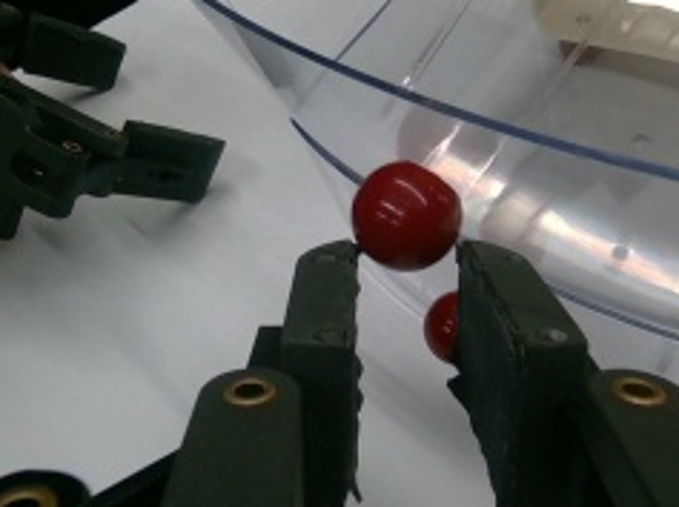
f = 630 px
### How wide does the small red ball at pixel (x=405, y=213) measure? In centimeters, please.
1.8 cm

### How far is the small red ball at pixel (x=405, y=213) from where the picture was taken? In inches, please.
3.9 in

